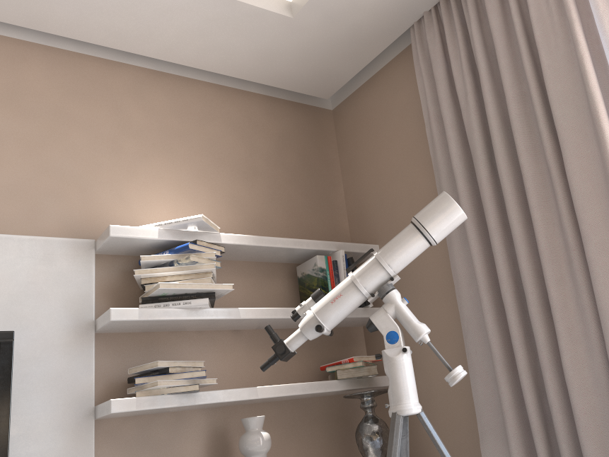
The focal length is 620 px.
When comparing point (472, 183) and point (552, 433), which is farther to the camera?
point (472, 183)

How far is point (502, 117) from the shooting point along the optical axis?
2.39m

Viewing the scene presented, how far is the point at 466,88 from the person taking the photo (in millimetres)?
2543

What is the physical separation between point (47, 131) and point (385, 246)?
5.24ft

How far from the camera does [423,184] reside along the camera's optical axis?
9.59 feet

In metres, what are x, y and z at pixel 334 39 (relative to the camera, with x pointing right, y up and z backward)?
(0.15, 0.92, -3.00)

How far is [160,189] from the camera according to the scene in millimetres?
2911

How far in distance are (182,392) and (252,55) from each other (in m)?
1.61

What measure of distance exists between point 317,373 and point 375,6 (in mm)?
1736

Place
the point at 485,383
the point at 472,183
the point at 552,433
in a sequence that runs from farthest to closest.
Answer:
the point at 472,183 → the point at 485,383 → the point at 552,433

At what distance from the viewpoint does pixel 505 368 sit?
7.34 ft

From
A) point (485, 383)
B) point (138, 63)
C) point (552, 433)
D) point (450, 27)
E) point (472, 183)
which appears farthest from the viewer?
point (138, 63)

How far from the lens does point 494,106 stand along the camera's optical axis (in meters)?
2.39

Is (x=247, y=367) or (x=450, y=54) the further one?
(x=247, y=367)

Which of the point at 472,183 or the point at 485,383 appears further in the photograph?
the point at 472,183

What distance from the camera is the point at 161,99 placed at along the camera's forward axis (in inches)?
121

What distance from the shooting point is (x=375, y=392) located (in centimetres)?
270

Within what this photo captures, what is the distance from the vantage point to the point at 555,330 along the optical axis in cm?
202

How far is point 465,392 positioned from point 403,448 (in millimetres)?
792

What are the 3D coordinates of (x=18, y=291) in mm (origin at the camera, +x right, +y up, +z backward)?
(-1051, -232, -2424)

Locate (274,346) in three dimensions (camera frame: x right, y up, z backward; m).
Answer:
(-0.09, -0.38, -2.03)

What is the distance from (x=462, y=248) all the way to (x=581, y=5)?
104 cm

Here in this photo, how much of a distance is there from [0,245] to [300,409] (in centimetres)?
143
